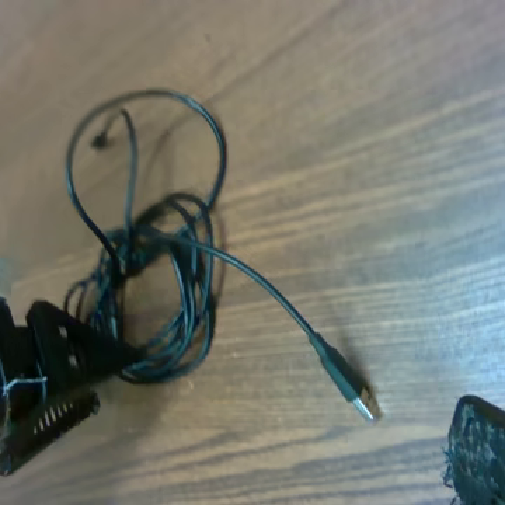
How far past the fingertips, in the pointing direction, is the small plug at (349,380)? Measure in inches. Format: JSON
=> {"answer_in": 4.7}
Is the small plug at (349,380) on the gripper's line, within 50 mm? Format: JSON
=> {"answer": false}
